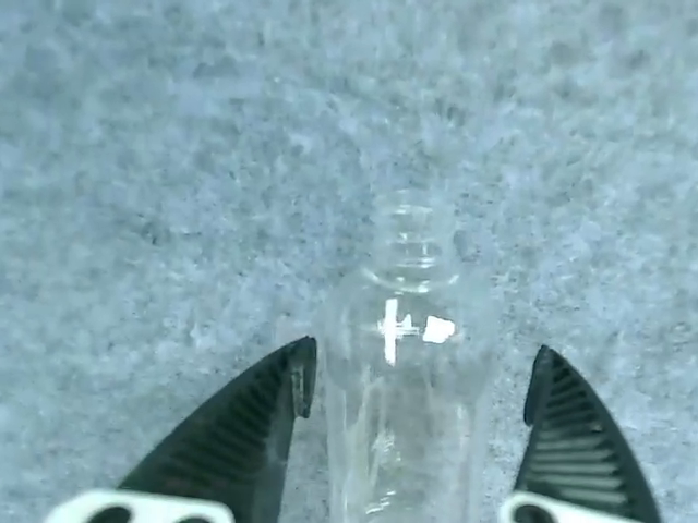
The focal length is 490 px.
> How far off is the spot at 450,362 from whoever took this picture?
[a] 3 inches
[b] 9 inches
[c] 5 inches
[c] 5 inches
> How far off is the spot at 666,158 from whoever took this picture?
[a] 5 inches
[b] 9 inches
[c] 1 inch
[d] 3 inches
[a] 5 inches
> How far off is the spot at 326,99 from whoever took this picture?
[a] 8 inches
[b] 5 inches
[b] 5 inches
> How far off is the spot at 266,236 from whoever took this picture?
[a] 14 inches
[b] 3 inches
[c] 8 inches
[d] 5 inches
[d] 5 inches
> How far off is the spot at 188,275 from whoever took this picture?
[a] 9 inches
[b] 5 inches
[b] 5 inches
